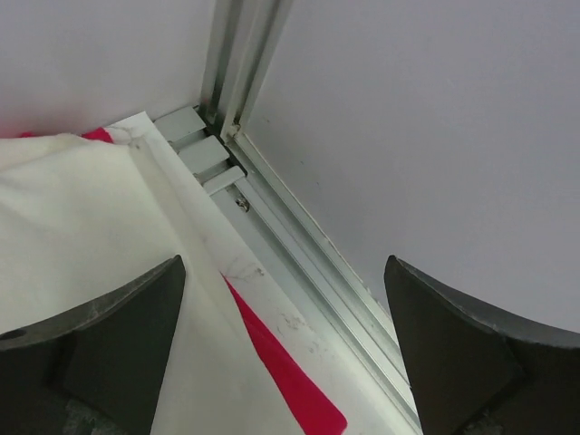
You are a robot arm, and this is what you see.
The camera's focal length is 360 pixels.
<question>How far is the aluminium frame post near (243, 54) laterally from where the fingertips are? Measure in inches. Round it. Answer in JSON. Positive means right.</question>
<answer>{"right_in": -1}</answer>
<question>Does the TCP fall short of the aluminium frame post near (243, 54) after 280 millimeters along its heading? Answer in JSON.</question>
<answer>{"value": false}</answer>
